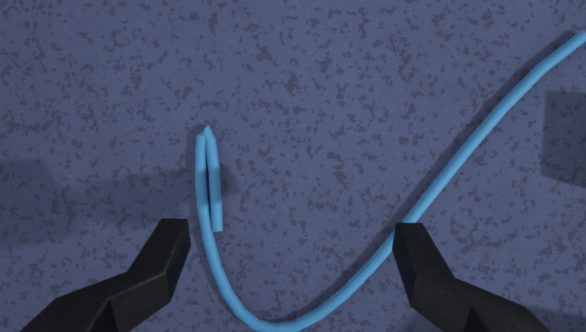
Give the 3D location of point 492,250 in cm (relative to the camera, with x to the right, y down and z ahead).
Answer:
(9.5, 4.0, 19.1)

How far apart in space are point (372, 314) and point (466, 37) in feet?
0.459

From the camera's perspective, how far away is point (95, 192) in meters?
0.199

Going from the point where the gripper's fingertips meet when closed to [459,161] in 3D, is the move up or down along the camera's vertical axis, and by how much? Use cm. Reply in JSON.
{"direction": "up", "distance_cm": 2.5}

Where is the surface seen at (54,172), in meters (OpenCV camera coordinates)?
(-0.119, 0.003, 0.200)

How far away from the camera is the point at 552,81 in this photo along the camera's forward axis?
0.620 ft

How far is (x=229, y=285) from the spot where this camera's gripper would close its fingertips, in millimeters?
74

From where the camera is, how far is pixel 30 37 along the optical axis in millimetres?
200

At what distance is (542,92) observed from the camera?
0.189 m

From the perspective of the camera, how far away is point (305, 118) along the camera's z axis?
0.638 ft

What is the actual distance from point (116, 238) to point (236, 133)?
0.079 m

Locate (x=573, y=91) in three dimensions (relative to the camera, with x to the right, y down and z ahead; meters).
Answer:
(0.132, -0.035, 0.189)

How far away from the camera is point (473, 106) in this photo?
19.1cm

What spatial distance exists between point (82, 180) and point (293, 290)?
0.385 ft

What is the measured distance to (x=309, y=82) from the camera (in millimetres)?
194

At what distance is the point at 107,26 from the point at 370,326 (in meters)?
0.195

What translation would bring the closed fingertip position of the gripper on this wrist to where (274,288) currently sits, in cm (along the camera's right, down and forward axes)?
(-0.8, 3.6, 6.0)

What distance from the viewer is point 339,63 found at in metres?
0.194

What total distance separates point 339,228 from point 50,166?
0.147 meters

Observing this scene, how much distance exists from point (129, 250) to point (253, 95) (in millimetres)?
98

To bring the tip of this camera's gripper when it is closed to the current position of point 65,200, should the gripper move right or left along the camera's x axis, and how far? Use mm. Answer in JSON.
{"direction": "left", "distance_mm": 113}

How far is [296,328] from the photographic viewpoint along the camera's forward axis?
190mm
